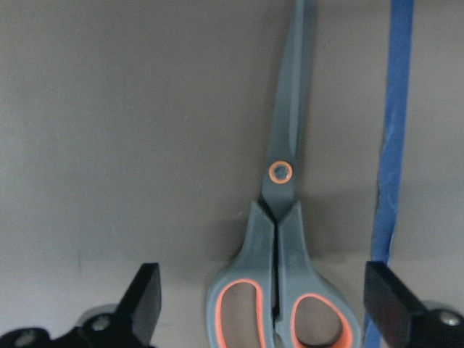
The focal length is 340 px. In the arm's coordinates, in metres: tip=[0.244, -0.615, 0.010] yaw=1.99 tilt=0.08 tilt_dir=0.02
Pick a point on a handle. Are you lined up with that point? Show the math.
Handle: pixel (250, 268)
Where the gripper would land: (259, 287)
Offset right in the picture ≈ -0.004 m
Offset up in the picture ≈ 0.010 m
Picture right, in the arm's axes = (cos(yaw), sin(yaw)) = (cos(1.99), sin(1.99)) = (-0.407, 0.913)
Picture up, in the arm's axes = (-sin(yaw), cos(yaw)) = (-0.913, -0.407)
Move = offset right × picture right + offset up × picture up = -0.004 × (-0.407, 0.913) + 0.010 × (-0.913, -0.407) = (-0.008, -0.008) m
Target = tip + move = (0.244, -0.615) + (-0.008, -0.008) = (0.236, -0.623) m
Length of the move = √((-0.008)² + (-0.008)²) = 0.011 m
Lined up (within 0.02 m)? 0.011 < 0.02, so yes
